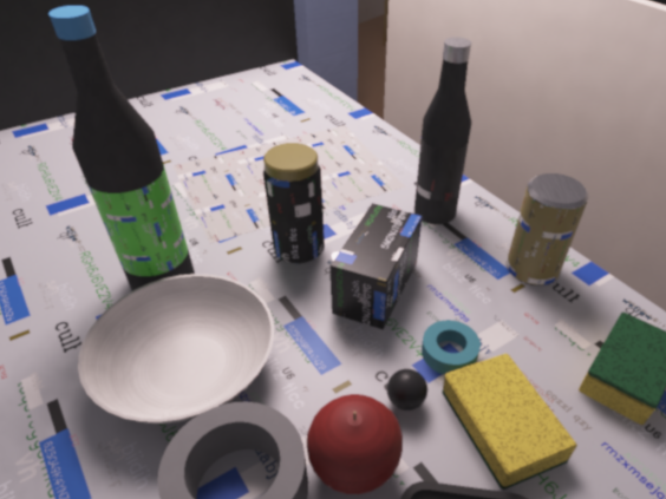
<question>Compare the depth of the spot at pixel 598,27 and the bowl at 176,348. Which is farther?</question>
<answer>the spot at pixel 598,27</answer>
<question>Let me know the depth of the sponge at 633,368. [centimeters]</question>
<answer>48.7 centimeters</answer>
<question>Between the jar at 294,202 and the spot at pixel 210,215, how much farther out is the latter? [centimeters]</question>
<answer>14.8 centimeters</answer>
